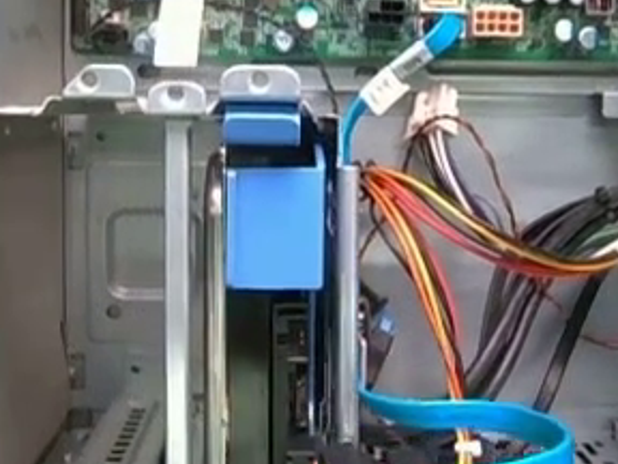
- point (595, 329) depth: 35.2 cm
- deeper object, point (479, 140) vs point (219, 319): point (479, 140)
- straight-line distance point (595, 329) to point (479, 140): 9.3 cm
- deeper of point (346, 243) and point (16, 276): point (16, 276)
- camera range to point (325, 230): 19.2 cm
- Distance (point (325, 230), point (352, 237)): 0.8 cm
